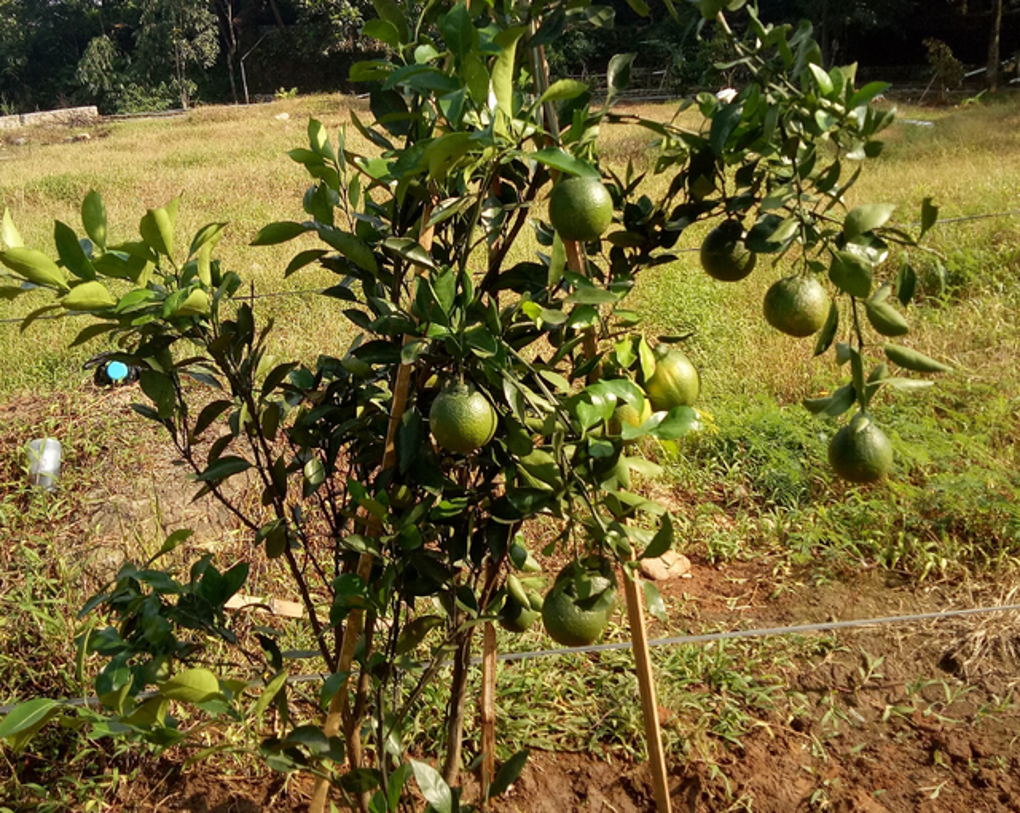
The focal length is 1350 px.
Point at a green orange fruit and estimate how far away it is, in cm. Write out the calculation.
Pixel: (580, 603)
Opposite edges: (561, 643), (601, 558)
Size in the image = √((601 − 561)² + (643 − 558)²) = 94 px
Real size ≈ 8.6 cm
Distance = focal length × real size / size in the image = 1350 × 8.6 / 94 = 123.5 cm
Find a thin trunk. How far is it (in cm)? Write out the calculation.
Pixel: (458, 708)
Opposite edges: (450, 785), (466, 630)
Size in the image = √((466 − 450)² + (785 − 630)²) = 156 px
Real size ≈ 17.1 cm
Distance = focal length × real size / size in the image = 1350 × 17.1 / 156 = 148.0 cm
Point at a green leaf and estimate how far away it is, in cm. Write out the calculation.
Pixel: (506, 69)
Opposite edges: (504, 115), (509, 29)
Size in the image = √((509 − 504)² + (115 − 29)²) = 86 px
Real size ≈ 7.2 cm
Distance = focal length × real size / size in the image = 1350 × 7.2 / 86 = 113.0 cm
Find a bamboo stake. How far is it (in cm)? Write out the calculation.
Pixel: (488, 710)
Opposite edges: (483, 809), (490, 622)
Size in the image = √((490 − 483)² + (809 − 622)²) = 187 px
Real size ≈ 21.0 cm
Distance = focal length × real size / size in the image = 1350 × 21.0 / 187 = 151.6 cm
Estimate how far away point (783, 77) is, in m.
1.174
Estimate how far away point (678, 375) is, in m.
1.293
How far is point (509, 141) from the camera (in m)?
1.123
